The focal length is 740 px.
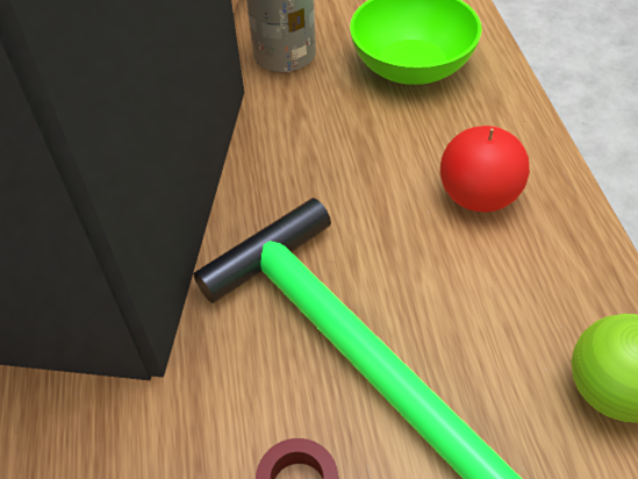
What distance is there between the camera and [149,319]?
0.47 m

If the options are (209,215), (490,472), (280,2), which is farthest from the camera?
(280,2)

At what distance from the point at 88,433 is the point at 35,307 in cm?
9.6

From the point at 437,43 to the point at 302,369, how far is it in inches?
14.56

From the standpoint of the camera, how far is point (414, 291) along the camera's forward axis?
1.791ft

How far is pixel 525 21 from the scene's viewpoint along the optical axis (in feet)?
7.08

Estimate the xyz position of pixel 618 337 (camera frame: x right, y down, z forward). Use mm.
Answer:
(179, 59, 448)

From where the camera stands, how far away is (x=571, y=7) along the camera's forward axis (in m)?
2.19

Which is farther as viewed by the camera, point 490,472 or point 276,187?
point 276,187

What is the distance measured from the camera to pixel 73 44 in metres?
0.33

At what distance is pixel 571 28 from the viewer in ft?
6.99

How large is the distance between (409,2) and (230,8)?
19.6 cm

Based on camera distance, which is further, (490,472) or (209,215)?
(209,215)

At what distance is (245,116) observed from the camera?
0.67 metres

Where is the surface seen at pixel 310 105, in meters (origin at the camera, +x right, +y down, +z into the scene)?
(-0.008, -0.123, 0.677)

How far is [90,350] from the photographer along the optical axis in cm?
48.3

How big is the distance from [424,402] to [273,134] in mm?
293
